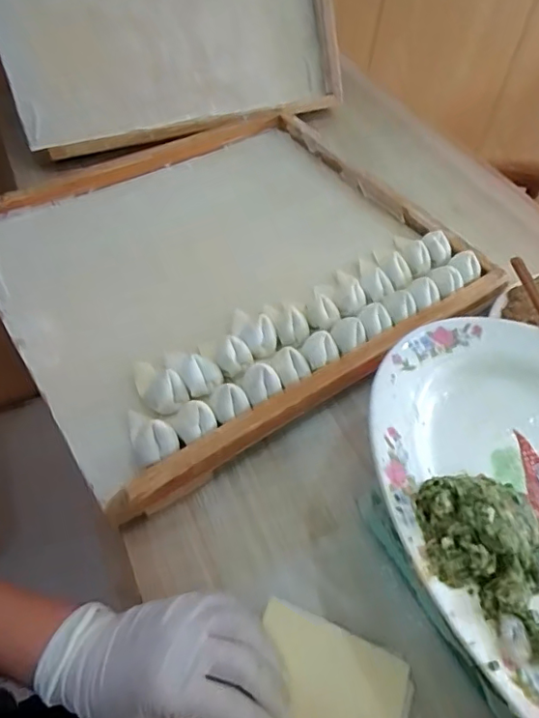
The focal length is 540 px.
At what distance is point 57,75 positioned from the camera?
0.807 metres

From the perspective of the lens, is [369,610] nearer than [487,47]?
Yes

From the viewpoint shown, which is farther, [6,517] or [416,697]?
[6,517]

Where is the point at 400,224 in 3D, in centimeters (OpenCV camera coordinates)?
(15.4, -15.9, 63.2)

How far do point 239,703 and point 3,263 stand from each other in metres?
0.483

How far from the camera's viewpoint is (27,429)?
4.486 ft

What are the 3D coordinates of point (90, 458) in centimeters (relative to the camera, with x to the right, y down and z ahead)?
(-14.5, 8.0, 44.0)

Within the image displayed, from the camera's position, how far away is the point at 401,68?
116.7cm

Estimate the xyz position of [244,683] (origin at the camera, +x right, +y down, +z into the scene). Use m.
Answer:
(-0.014, 0.185, 0.318)

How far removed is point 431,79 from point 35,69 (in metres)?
0.859

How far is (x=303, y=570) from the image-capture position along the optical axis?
0.398 metres

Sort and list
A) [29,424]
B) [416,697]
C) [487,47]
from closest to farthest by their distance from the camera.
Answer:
[416,697]
[487,47]
[29,424]

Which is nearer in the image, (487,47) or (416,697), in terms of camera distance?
(416,697)

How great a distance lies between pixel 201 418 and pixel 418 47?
3.580 ft

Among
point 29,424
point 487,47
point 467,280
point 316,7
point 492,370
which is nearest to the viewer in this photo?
point 492,370

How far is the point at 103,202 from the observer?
0.650m

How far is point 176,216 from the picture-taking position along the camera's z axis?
649mm

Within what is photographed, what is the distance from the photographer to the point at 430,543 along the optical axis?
313 mm

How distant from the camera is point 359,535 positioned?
1.379 feet

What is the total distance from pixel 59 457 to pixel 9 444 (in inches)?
4.91

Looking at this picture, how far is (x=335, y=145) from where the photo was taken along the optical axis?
797 mm

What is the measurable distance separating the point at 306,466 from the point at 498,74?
123.0 cm

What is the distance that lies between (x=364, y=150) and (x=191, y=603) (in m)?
0.660
